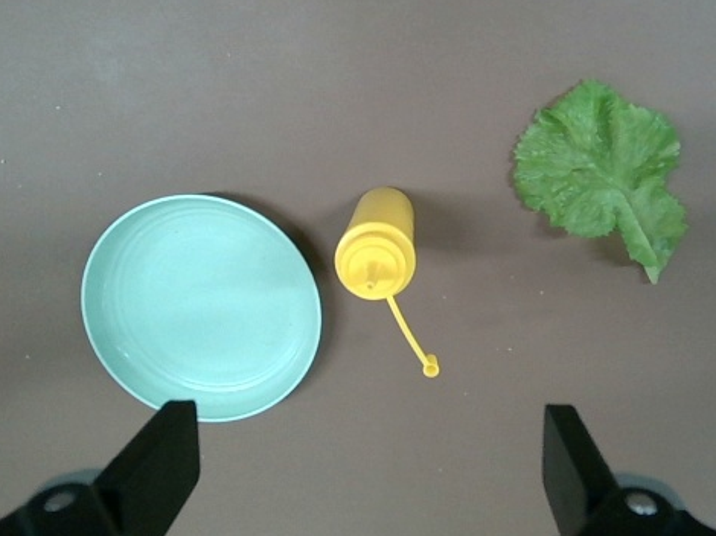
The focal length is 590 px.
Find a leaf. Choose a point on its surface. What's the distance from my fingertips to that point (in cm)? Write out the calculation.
Where the fingertips would meet: at (376, 417), depth ≈ 16.4 cm
Leaf: at (596, 156), depth ≈ 45.8 cm
Ahead = object depth - fingertip depth = 45.8 - 16.4 = 29.4 cm
Right of the fingertips ≈ 15.2 cm
Down from the fingertips ≈ -9.7 cm
Straight-line distance = √(ahead² + right² + down²) = √(29.4² + 15.2² + (-9.7)²) = 34.5 cm
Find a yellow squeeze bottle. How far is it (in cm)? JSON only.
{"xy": [375, 250], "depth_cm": 33.3}
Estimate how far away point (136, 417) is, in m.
0.531
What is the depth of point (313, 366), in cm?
51.4
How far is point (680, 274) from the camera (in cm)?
48.6
